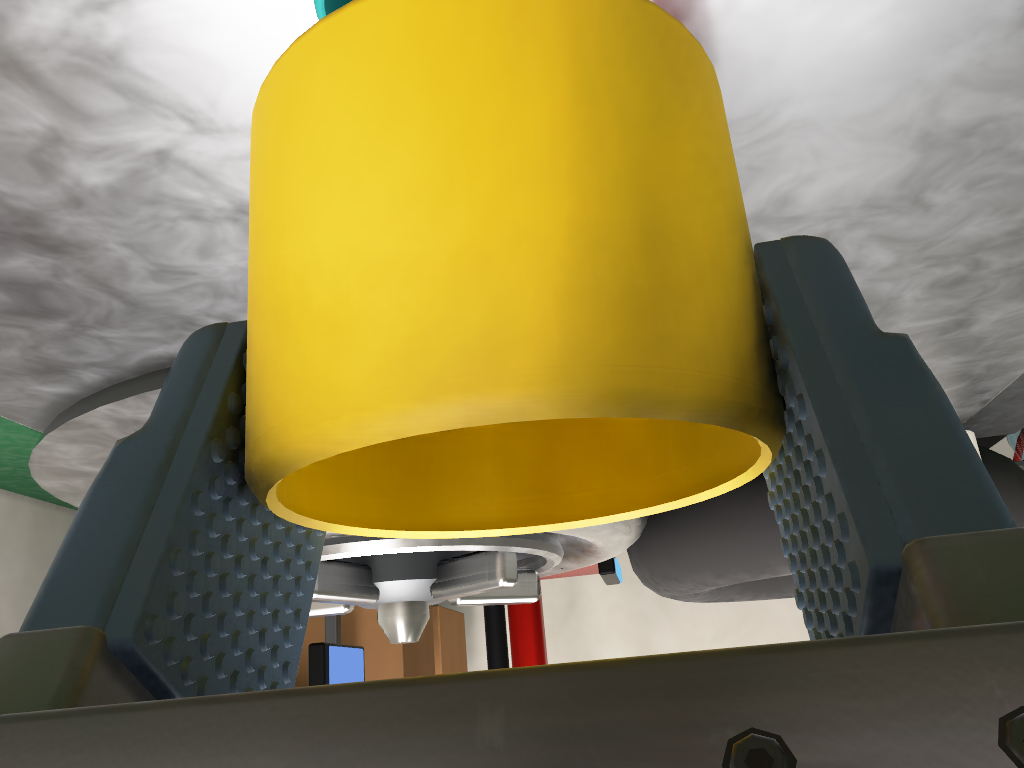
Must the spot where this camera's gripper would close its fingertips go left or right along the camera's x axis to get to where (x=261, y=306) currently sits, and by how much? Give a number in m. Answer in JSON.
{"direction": "left", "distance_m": 0.031}

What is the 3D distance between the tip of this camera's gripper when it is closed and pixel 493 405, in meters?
0.05

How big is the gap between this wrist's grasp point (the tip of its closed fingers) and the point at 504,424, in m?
0.03

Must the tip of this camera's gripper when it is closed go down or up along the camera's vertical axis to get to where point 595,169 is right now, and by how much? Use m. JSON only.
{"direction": "up", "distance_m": 0.023}

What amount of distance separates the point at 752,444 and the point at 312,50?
78mm

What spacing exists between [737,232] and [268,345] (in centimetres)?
5.9

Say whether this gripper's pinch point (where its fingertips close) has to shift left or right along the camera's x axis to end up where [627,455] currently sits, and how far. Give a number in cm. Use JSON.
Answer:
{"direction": "right", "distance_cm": 1.9}

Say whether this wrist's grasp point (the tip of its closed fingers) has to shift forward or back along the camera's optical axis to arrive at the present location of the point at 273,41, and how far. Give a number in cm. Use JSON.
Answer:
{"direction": "forward", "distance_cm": 31.1}

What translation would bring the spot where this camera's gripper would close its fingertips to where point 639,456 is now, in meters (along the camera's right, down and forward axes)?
(0.021, 0.013, 0.014)

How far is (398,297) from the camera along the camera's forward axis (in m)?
0.09

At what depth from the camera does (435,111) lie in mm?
96

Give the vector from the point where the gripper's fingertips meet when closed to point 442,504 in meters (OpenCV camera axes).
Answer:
(-0.013, 0.021, 0.017)

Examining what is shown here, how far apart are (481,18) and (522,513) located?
0.270 feet

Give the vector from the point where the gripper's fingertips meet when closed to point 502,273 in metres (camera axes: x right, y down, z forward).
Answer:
(-0.002, -0.011, -0.042)

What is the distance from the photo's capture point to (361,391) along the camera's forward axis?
89 millimetres

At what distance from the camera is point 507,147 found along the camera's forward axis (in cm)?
9.4

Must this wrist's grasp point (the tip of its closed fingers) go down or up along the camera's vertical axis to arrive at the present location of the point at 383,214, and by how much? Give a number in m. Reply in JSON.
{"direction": "up", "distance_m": 0.018}

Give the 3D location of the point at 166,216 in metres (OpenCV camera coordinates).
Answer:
(-0.235, -0.114, 0.588)

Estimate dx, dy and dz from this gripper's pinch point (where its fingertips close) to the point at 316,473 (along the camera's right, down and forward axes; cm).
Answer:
(-3.1, 1.4, 0.1)

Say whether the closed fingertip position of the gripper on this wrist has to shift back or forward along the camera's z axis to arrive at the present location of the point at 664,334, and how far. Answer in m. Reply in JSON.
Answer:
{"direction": "back", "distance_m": 0.041}
